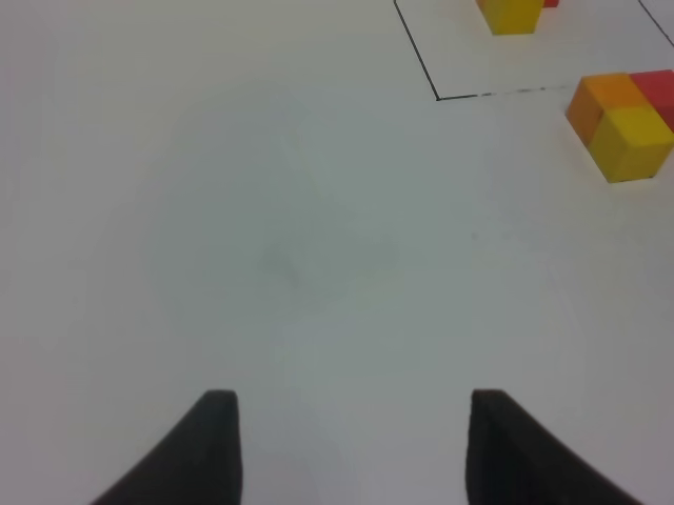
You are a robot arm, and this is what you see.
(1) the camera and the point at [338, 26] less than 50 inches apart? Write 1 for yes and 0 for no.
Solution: 1
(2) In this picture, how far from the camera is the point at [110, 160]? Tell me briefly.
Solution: The camera is 19 inches from the point at [110, 160].
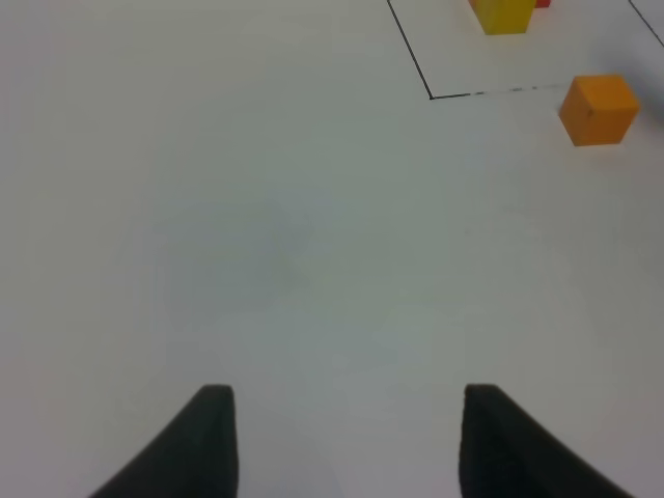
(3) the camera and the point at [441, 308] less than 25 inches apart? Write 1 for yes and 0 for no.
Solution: 1
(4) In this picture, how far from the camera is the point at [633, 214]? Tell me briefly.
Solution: The camera is 19 inches from the point at [633, 214].
